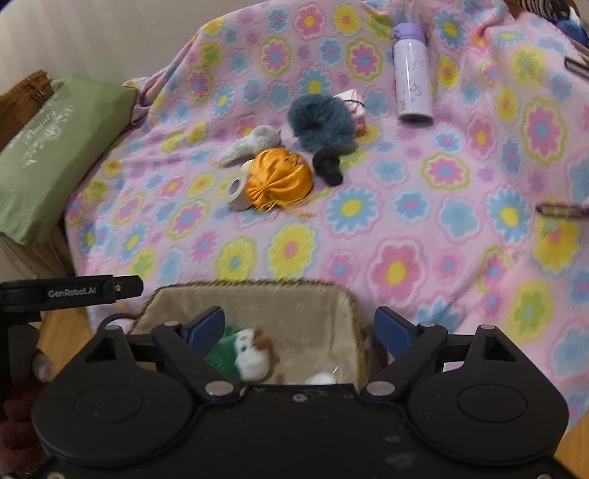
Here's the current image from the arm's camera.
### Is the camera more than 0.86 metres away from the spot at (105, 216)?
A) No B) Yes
A

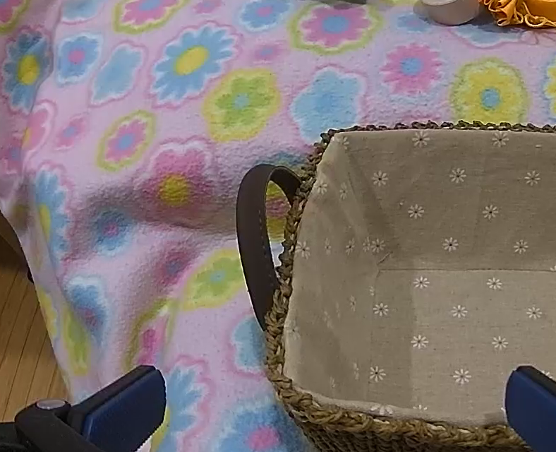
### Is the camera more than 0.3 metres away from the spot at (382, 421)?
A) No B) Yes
A

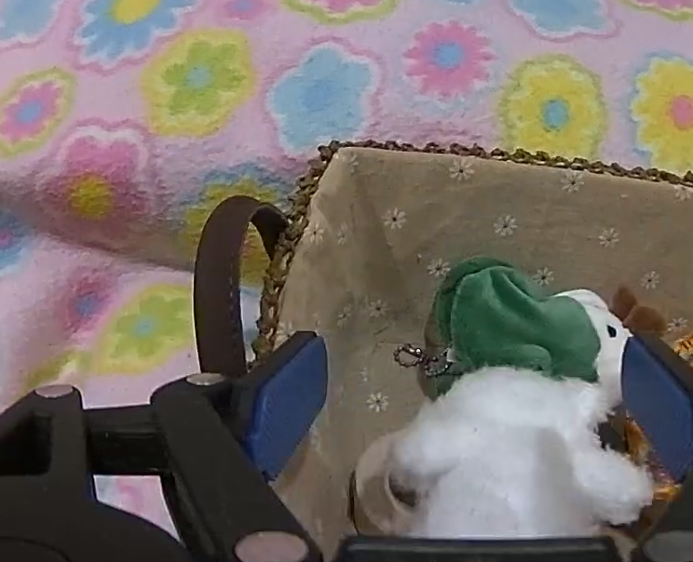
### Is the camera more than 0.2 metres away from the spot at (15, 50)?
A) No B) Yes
B

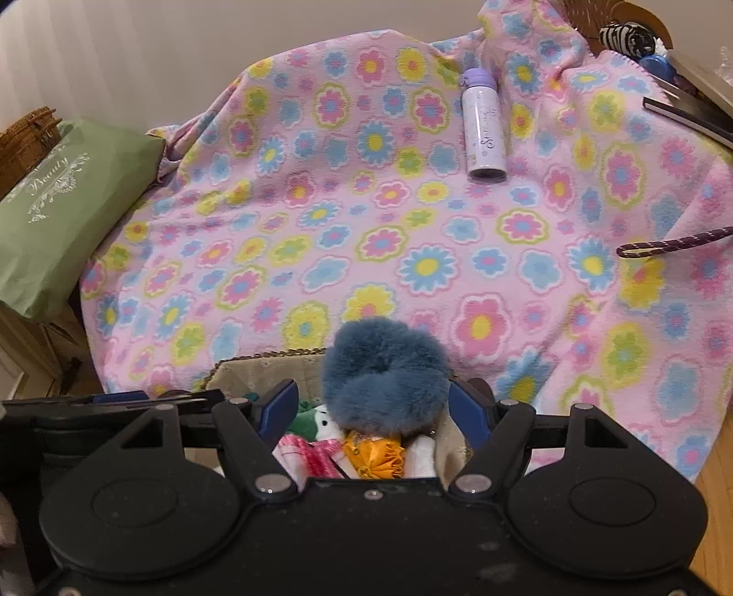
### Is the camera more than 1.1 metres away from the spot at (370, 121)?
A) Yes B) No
B

